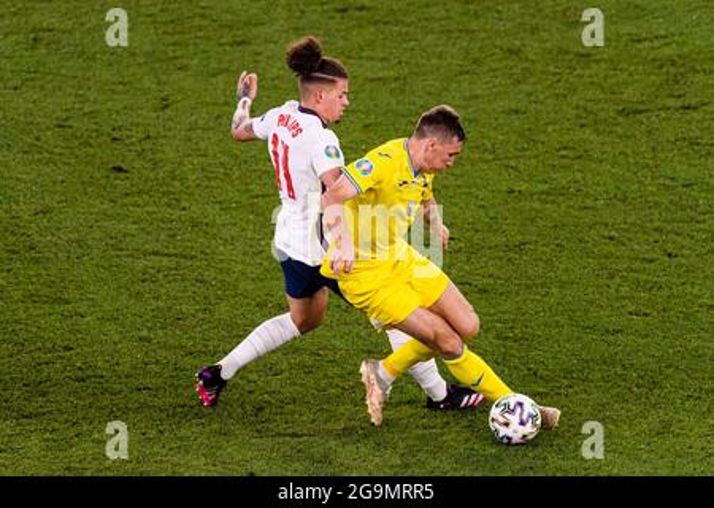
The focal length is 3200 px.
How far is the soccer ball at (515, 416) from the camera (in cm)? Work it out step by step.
Edge pixels: (487, 419), (542, 418)
True size: about 25.4 cm
Apparent size = sqrt((542 - 487)^2 + (419 - 418)^2) = 55 px
Distance from the camera = focal length * true size / apparent size = 3200 * 25.4 / 55 = 1477.8 cm
